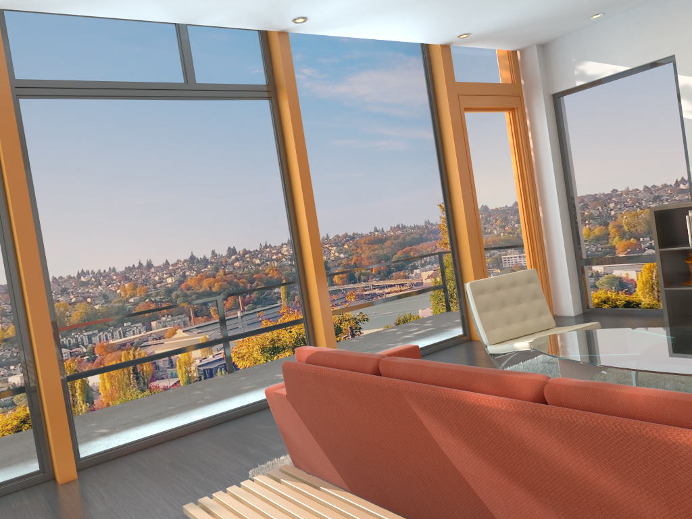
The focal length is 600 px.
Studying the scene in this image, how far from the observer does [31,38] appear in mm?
4195

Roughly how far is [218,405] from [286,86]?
8.93 feet

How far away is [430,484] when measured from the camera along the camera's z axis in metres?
2.17

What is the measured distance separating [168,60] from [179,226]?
132cm

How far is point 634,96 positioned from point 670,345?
12.4ft

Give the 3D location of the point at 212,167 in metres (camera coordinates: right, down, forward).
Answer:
(-1.10, -0.71, 4.92)

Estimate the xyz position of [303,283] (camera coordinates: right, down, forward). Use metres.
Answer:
(-0.37, 0.26, 5.32)

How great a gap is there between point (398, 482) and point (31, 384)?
2878 millimetres

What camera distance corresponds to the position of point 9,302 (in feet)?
13.2

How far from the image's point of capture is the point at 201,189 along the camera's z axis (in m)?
4.85

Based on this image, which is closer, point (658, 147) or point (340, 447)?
point (340, 447)

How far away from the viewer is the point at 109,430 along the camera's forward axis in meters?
4.34

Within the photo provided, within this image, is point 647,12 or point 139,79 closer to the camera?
point 139,79

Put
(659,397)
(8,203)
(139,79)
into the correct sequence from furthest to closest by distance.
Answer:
(139,79)
(8,203)
(659,397)

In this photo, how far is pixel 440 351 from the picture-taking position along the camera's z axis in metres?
6.19

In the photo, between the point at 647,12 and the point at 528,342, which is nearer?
the point at 528,342

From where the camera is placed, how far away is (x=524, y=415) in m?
1.68

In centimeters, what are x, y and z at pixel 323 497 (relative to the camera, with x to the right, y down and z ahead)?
(-9, 94, 232)

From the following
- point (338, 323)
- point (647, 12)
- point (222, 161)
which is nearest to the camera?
point (222, 161)

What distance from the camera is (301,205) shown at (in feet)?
17.1

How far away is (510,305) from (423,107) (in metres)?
2.57

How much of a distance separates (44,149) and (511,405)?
3771mm

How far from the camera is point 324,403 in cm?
259
